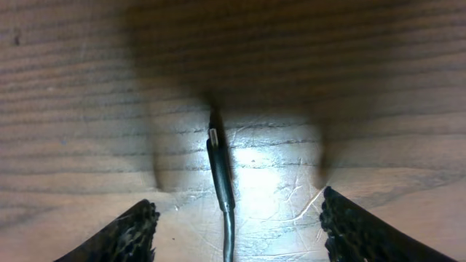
Prompt: Is the charger at [220, 175] beyond where the jaws end up after a 1.8 cm advance along their pointing direction? (Y/N)
Response: N.

